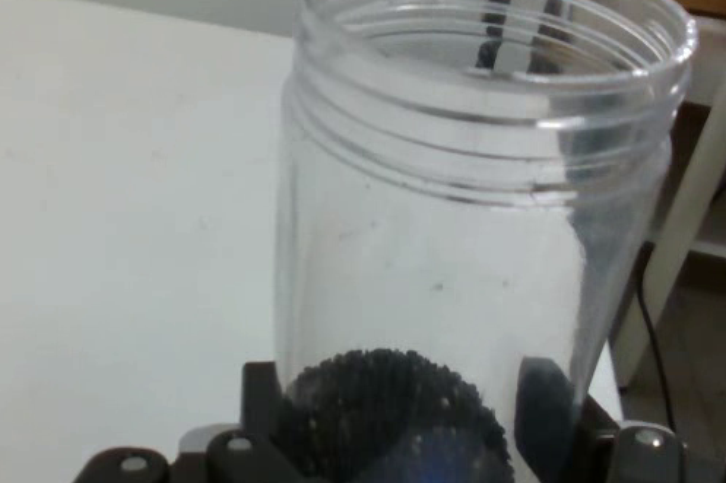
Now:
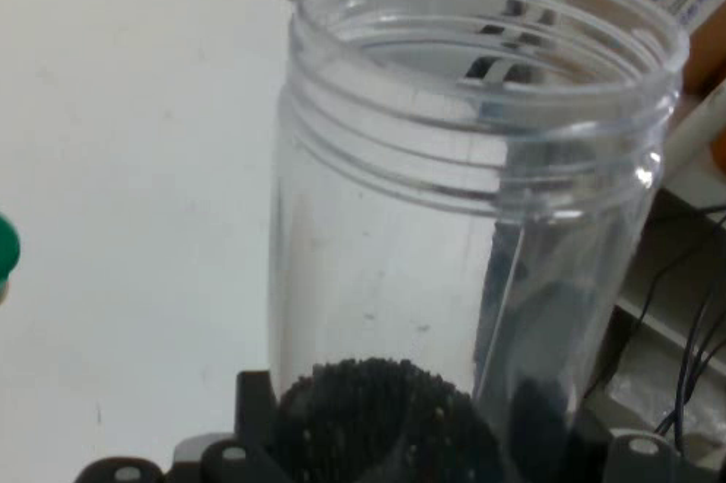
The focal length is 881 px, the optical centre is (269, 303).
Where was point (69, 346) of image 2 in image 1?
[84, 398]
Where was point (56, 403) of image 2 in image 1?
[79, 461]
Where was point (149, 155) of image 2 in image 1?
[140, 198]
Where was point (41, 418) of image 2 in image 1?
[63, 481]
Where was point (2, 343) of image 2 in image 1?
[0, 414]
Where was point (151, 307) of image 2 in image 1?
[176, 336]
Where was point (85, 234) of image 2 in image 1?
[81, 285]
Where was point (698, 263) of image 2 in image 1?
out of view
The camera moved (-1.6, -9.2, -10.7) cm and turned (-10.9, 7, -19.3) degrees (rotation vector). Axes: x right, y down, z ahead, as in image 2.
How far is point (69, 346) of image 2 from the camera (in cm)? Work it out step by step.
Match in image 1: (84, 398)
Lens distortion: small
With the camera's turn undone = (84, 398) rotated by (10.9, -7, 19.3) degrees = (-25, 145)
Shift in y = 145 − 346 = -201 px
Pixels from centre = 145 − 303 = -158 px
Depth = (focal length × move down − pixels from centre × move ahead) / shift = (881 × (-9.2) − (-158) × (-10.7)) / (-201) = (-8105.2 − 1690.6) / (-201) = -9795.8 / (-201) = 48.7 cm
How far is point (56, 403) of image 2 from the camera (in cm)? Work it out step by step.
Match in image 1: (79, 461)
Lens distortion: small
With the camera's turn undone = (79, 461) rotated by (10.9, -7, 19.3) degrees = (-48, 206)
Shift in y = 206 − 403 = -197 px
Pixels from centre = 206 − 303 = -97 px
Depth = (focal length × move down − pixels from centre × move ahead) / shift = (881 × (-9.2) − (-97) × (-10.7)) / (-197) = (-8105.2 − 1037.9) / (-197) = -9143.1 / (-197) = 46.4 cm
